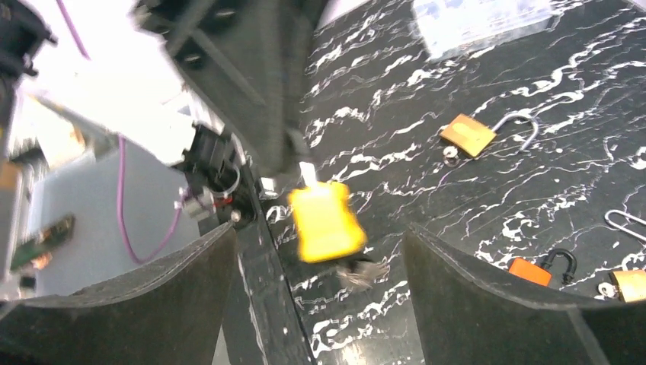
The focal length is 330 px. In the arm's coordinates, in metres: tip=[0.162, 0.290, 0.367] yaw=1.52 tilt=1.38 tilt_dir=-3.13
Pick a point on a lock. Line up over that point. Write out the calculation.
Lock: at (326, 220)
Where the gripper would land: (313, 232)
Offset right in the picture ≈ 0.007 m
Offset up in the picture ≈ 0.005 m
Picture right, in the arm's axes = (cos(yaw), sin(yaw)) = (cos(1.52), sin(1.52)) = (0.051, 0.999)
Picture up, in the arm's axes = (-sin(yaw), cos(yaw)) = (-0.999, 0.051)
Move = offset right * picture right + offset up * picture up = 0.007 * (0.051, 0.999) + 0.005 * (-0.999, 0.051) = (-0.005, 0.007) m
Target = tip + move = (0.162, 0.290) + (-0.005, 0.007) = (0.157, 0.297) m
Distance to move = sqrt((-0.005)^2 + 0.007^2) = 0.009 m
Lined up to begin with (within 0.02 m)? 0.009 < 0.02, so yes
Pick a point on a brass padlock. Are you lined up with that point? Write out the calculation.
Brass padlock: at (468, 134)
Where the gripper would land: (313, 232)
Offset right in the picture ≈ 0.148 m
Offset up in the picture ≈ 0.252 m
Picture right, in the arm's axes = (cos(yaw), sin(yaw)) = (cos(1.52), sin(1.52)) = (0.051, 0.999)
Picture up, in the arm's axes = (-sin(yaw), cos(yaw)) = (-0.999, 0.051)
Move = offset right * picture right + offset up * picture up = 0.148 * (0.051, 0.999) + 0.252 * (-0.999, 0.051) = (-0.244, 0.161) m
Target = tip + move = (0.162, 0.290) + (-0.244, 0.161) = (-0.082, 0.451) m
Distance to move = sqrt((-0.244)^2 + 0.161^2) = 0.292 m
Lined up (within 0.02 m)? 0.292 >= 0.02, so no
